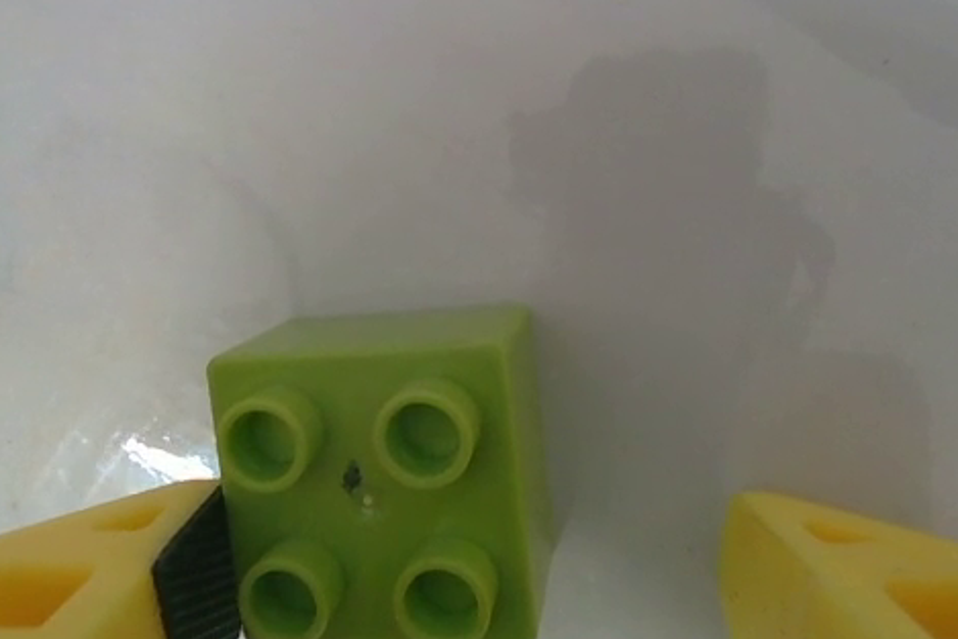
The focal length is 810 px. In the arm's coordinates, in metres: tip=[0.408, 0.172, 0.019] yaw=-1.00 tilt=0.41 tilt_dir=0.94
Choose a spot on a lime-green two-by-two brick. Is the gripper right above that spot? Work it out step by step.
Lime-green two-by-two brick: at (389, 499)
Where the gripper would land: (487, 519)
Gap right in the picture ≈ -0.008 m
Gap up in the picture ≈ 0.008 m
Picture right, in the arm's axes = (cos(yaw), sin(yaw)) = (cos(-1.00), sin(-1.00)) = (0.540, -0.841)
Picture up, in the arm's axes = (-sin(yaw), cos(yaw)) = (0.841, 0.540)
Move = gap right × picture right + gap up × picture up = -0.008 × (0.540, -0.841) + 0.008 × (0.841, 0.540) = (0.002, 0.011) m
Target = tip + move = (0.408, 0.172) + (0.002, 0.011) = (0.410, 0.183) m
Length of the move = √(0.002² + 0.011²) = 0.011 m
Lined up (within 0.02 m)? 0.011 < 0.02, so yes
